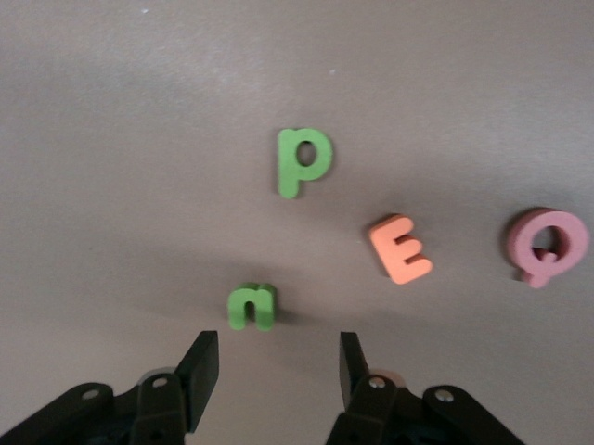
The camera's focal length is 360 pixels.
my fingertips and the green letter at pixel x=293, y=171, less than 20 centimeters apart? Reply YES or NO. YES.
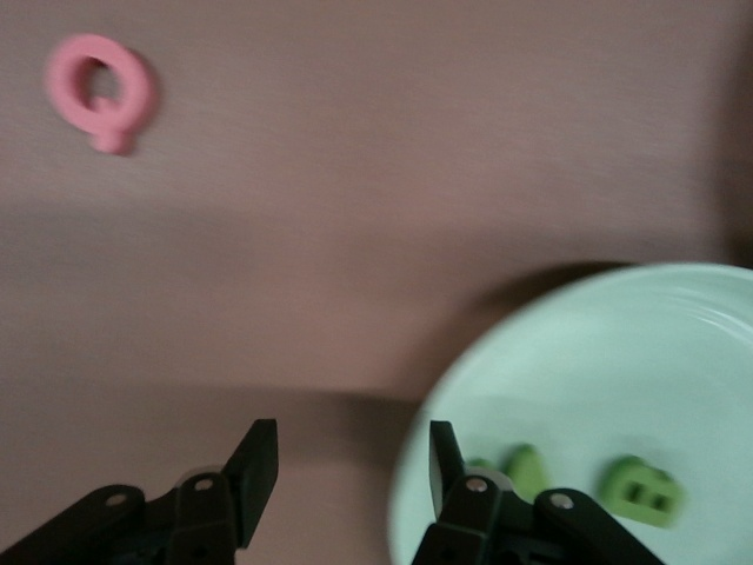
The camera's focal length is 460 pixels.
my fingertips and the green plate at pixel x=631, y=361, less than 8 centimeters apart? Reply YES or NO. NO.
